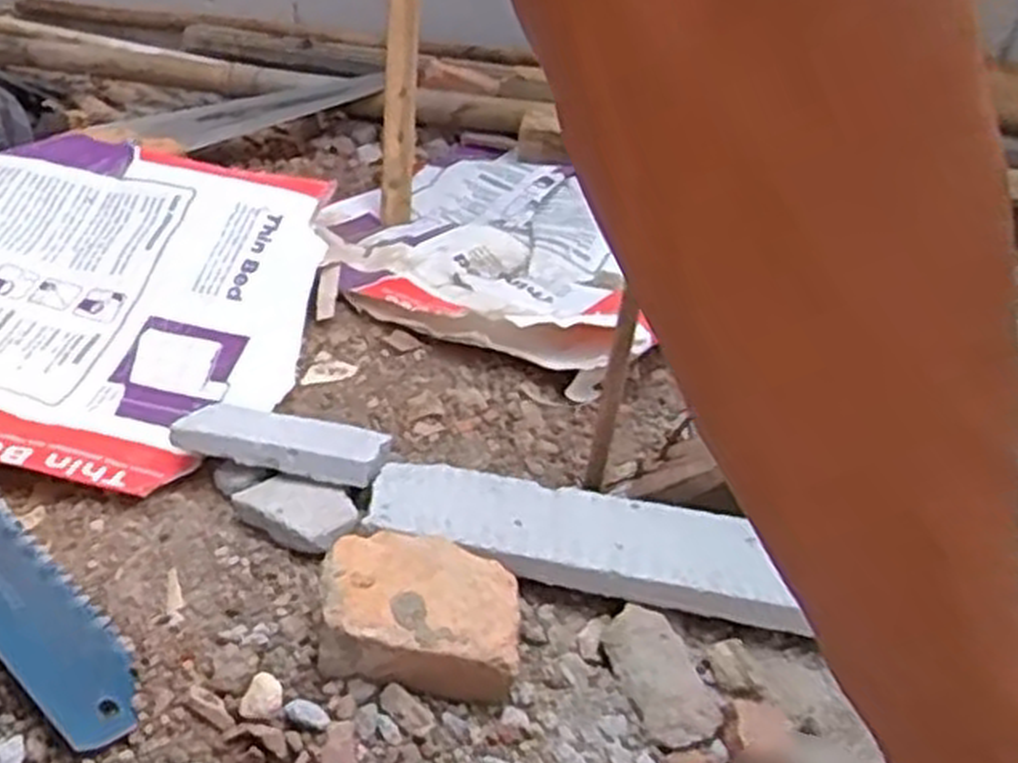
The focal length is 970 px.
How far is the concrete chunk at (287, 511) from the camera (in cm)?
63.1
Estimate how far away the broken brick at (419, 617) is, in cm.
54.4
